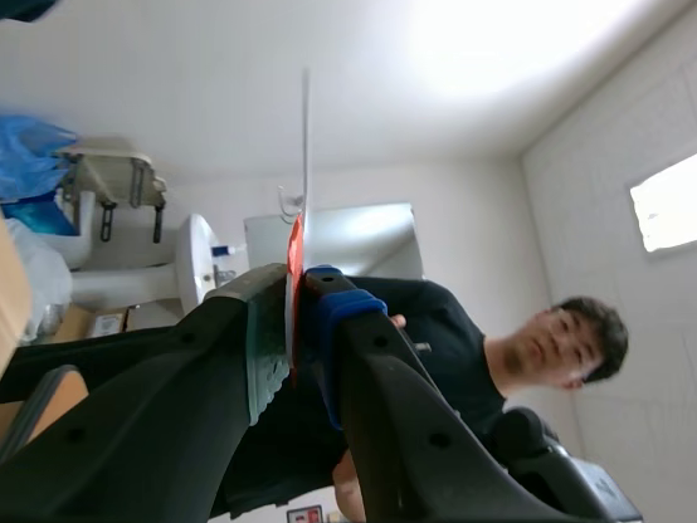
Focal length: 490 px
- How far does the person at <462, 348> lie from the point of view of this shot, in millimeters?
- Depth: 1014 mm.
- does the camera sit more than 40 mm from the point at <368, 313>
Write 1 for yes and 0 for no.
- 1
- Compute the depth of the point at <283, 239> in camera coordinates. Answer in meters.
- Close to 2.534 m.
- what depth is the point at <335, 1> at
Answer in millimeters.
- Maybe 1365 mm.
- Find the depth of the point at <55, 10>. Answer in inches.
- Maybe 49.1 in.
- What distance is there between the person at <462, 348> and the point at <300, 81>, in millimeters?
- Roughly 1134 mm in a straight line.
